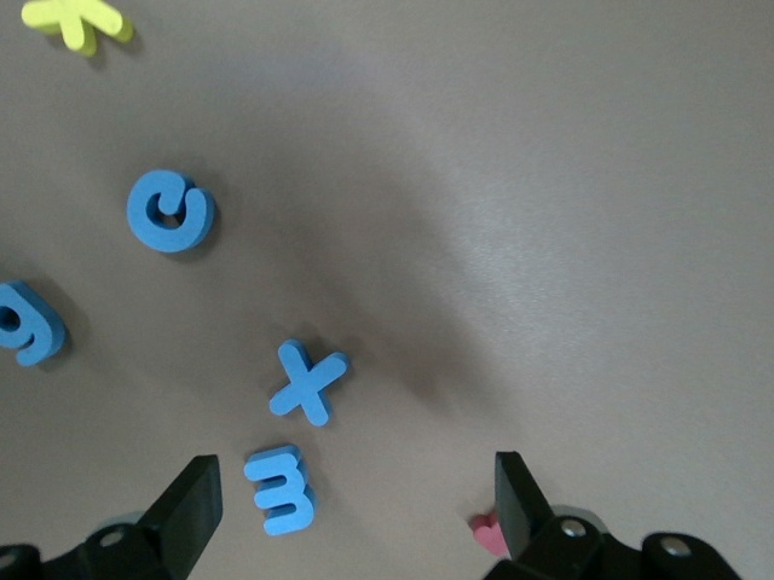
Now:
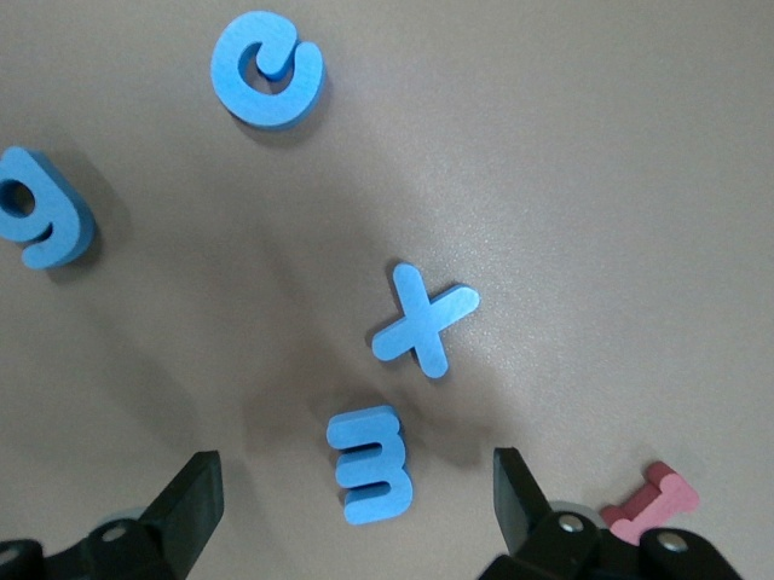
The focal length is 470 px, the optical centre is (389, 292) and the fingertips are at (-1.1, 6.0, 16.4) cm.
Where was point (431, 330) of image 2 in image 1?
[311, 391]
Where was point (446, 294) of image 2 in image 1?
[321, 363]
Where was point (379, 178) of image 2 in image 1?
[265, 279]
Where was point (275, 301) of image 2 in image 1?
[198, 373]
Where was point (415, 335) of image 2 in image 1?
[300, 395]
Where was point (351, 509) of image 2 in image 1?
[269, 524]
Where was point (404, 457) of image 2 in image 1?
[304, 485]
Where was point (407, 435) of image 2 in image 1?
[308, 467]
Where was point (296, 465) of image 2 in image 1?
[230, 492]
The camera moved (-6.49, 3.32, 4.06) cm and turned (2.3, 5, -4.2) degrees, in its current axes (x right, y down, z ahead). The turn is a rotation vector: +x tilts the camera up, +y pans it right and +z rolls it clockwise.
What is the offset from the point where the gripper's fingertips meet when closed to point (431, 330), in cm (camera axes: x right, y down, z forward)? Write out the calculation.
Same point in image 1: (311, 391)
Lens distortion: small
Corrected for the turn = (311, 391) rotated by (-2.3, -5, 4.2) degrees = (259, 405)
Disparity in x = 259 - 431 = -172 px
Pixels from centre = 259 - 389 = -130 px
Depth = (focal length × move right - pixels from centre × move ahead) / disparity = (470 × (-6.49) - (-130) × 4.06) / (-172) = (-3050.3 - (-527.8)) / (-172) = -2522.5 / (-172) = 14.7 cm
Right of the camera = (x - centre x) × depth / focal length = (431 - 389) × 14.7 / 470 = 1.3 cm
Down from the camera = (y - centre y) × depth / focal length = (330 - 292) × 14.7 / 470 = 1.2 cm
From the fingertips = (right, down, depth) - fingertips = (1.3, 1.2, 14.7) - (-1.1, 6.0, 16.4) = (2.4, -4.8, -1.7) cm
If I closed now, would that point be between the fingertips? no
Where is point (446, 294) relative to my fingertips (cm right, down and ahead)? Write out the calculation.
Same point in image 1: (321, 363)
Lens distortion: small
Corrected for the turn = (321, 363) rotated by (-2.3, -5, 4.2) degrees = (272, 377)
Disparity in x = 272 - 446 = -174 px
Pixels from centre = 272 - 389 = -117 px
Depth = (focal length × move right - pixels from centre × move ahead) / disparity = (470 × (-6.49) - (-117) × 4.06) / (-174) = (-3050.3 - (-475.02)) / (-174) = -2575.28 / (-174) = 14.8 cm
Right of the camera = (x - centre x) × depth / focal length = (446 - 389) × 14.8 / 470 = 1.8 cm
Down from the camera = (y - centre y) × depth / focal length = (294 - 292) × 14.8 / 470 = 0.1 cm
From the fingertips = (right, down, depth) - fingertips = (1.8, 0.1, 14.8) - (-1.1, 6.0, 16.4) = (2.9, -5.9, -1.6) cm
If I closed now, would that point be between the fingertips? no
